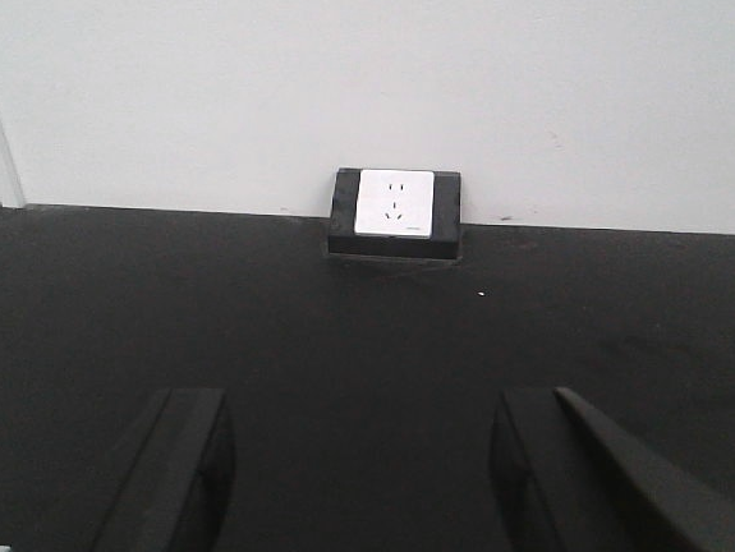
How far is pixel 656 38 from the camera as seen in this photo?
63.2 cm

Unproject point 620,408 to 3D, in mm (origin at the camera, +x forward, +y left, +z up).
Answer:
(504, -200, -105)

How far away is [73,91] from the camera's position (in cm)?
73.8

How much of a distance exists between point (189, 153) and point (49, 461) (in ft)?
1.354

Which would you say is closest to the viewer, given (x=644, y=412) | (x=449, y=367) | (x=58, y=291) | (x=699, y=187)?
(x=644, y=412)

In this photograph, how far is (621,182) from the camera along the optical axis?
0.717 metres

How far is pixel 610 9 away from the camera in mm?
623

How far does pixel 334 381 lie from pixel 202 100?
385 mm

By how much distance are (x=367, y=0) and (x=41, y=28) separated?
0.370 m

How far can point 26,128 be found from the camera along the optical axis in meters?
0.771

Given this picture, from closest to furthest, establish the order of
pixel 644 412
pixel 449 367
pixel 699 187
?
pixel 644 412 → pixel 449 367 → pixel 699 187

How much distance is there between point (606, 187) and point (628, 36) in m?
0.165

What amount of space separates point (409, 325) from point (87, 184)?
0.477 m

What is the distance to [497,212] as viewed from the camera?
2.478 ft

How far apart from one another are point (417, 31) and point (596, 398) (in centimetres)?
40.4

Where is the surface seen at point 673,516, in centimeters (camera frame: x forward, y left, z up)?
(7.4, -3.5, -2.8)

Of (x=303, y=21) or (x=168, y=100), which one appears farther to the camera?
(x=168, y=100)

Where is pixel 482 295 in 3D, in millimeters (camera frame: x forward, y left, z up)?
(637, -116, -20)

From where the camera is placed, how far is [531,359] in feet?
1.819

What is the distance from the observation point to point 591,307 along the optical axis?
61.8 centimetres

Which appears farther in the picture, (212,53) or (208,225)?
(208,225)

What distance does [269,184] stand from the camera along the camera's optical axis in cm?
77.3
